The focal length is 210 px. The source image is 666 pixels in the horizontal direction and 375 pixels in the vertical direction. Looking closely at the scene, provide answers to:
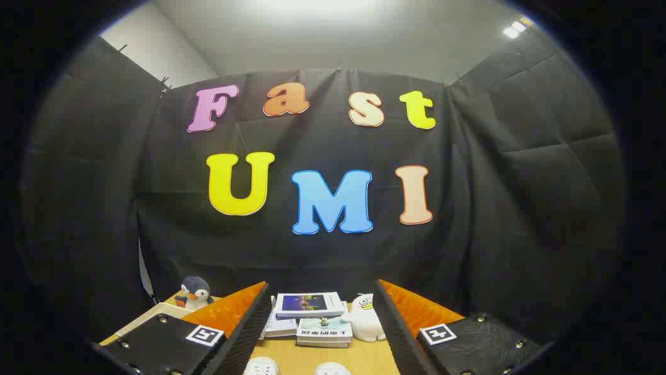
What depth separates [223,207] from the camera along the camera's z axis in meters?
0.817

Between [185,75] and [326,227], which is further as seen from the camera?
[185,75]

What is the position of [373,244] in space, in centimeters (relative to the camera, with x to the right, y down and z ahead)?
(17.5, 27.6, 84.9)

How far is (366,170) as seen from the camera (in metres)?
0.884

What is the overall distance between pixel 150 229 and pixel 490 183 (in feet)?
5.537

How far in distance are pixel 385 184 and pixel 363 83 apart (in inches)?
23.66

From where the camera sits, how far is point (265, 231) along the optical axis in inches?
32.34

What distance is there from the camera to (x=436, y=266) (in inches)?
33.92

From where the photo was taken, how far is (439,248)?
0.872 m

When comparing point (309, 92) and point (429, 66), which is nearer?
point (309, 92)

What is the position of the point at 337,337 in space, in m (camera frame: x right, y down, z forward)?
(0.018, 0.469, 0.426)

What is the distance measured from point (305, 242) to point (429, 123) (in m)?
0.889

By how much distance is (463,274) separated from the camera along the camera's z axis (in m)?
0.799

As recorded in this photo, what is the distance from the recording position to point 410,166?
900 mm

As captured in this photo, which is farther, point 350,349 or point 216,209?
point 216,209

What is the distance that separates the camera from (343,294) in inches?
31.91

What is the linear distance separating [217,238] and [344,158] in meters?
0.694

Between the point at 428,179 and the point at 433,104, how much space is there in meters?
0.483

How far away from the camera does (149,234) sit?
76.1 cm

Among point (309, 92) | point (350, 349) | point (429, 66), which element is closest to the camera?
point (350, 349)

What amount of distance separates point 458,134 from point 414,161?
0.319 metres

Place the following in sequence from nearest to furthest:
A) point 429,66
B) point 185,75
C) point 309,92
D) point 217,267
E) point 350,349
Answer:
point 350,349 → point 217,267 → point 309,92 → point 185,75 → point 429,66

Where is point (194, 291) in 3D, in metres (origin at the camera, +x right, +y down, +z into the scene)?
(-0.436, 0.364, 0.467)
